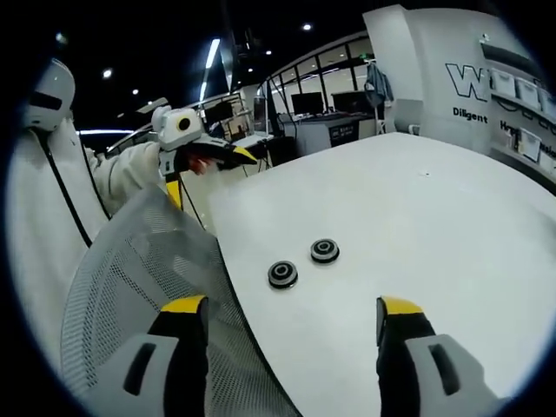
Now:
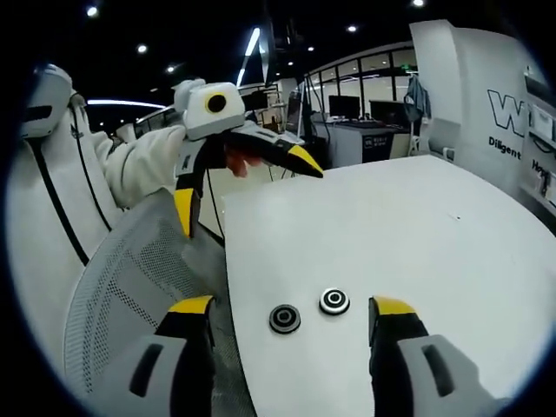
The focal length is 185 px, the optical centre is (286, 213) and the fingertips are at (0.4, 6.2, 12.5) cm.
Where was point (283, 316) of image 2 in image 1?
[280, 270]
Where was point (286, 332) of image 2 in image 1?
[285, 285]
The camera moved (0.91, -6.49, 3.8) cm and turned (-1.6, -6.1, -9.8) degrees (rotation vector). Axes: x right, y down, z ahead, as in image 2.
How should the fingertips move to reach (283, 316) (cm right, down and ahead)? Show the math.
Same point in image 1: (280, 270)
Lens distortion: too large to triangulate
Depth ~ 22.2 cm
Right of the camera ~ -0.4 cm
Down from the camera ~ 13.9 cm
From the fingertips = (right, down, depth) - fingertips = (-0.4, 13.9, 22.2) - (0.4, 6.2, 12.5) = (-0.8, 7.7, 9.7) cm
Between the fingers? no
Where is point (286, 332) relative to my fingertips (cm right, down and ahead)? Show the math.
Same point in image 1: (285, 285)
Lens distortion: too large to triangulate
Depth ~ 20.9 cm
Right of the camera ~ 0.0 cm
Down from the camera ~ 15.8 cm
From the fingertips = (right, down, depth) - fingertips = (0.0, 15.8, 20.9) - (0.4, 6.2, 12.5) = (-0.4, 9.6, 8.4) cm
Between the fingers? no
